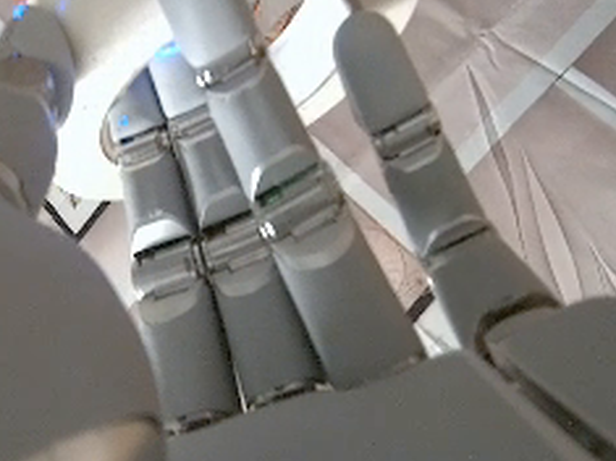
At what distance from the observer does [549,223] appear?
1.641 ft

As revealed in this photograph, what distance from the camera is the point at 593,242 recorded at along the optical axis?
19.37 inches

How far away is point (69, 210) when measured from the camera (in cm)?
62.1

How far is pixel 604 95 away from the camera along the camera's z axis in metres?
0.50

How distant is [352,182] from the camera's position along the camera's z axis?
542 mm

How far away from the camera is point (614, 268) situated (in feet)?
1.60

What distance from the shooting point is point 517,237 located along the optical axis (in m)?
0.51

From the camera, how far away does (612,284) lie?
48.5cm

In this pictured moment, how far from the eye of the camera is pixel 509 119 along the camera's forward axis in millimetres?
517

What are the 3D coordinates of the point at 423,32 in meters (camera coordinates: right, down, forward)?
(0.089, -0.155, 0.543)
